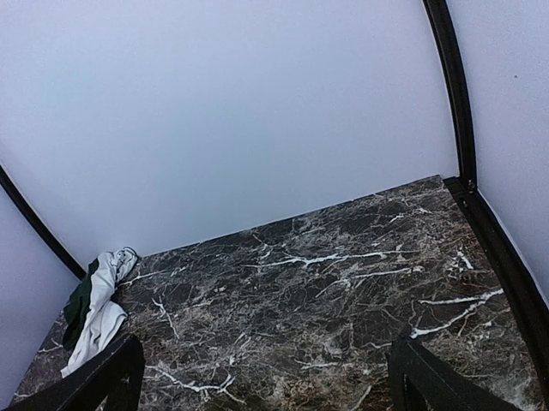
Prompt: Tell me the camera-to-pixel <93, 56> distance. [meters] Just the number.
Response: 0.477

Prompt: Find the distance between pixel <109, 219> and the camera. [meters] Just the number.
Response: 0.739

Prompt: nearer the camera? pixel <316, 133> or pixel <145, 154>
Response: pixel <316, 133>

